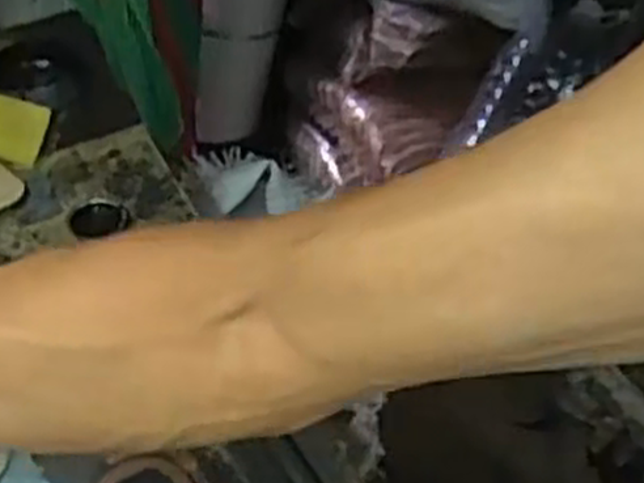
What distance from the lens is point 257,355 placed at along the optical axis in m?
0.344

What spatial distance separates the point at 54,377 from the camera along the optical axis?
35.5 cm

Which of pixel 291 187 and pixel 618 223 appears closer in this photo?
pixel 618 223

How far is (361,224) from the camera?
299 millimetres

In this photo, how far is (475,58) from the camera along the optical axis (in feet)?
5.850

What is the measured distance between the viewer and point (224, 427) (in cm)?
36.6

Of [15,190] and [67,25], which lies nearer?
[15,190]

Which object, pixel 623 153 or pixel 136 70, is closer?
pixel 623 153

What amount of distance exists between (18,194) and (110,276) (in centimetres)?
42.3

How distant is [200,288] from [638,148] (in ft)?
0.524

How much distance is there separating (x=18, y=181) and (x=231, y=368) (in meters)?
0.456

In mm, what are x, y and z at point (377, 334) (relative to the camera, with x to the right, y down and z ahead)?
(17, 29, 309)

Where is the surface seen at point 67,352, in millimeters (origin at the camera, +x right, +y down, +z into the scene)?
(-90, 39, 350)

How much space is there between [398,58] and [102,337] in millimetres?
1522

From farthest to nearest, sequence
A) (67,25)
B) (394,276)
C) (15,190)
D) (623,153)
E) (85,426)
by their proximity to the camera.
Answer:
(67,25) > (15,190) > (85,426) > (394,276) > (623,153)

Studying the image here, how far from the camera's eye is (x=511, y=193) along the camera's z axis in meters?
0.268

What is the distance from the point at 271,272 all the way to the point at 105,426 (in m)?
0.091

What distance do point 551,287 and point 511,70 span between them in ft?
4.563

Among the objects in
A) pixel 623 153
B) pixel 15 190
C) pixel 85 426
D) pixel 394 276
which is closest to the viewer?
pixel 623 153

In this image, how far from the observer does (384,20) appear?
1.845 m

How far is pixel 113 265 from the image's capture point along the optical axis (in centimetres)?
35.3

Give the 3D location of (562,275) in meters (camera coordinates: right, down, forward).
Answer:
(0.062, 0.009, 0.267)

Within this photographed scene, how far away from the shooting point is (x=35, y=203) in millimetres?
743
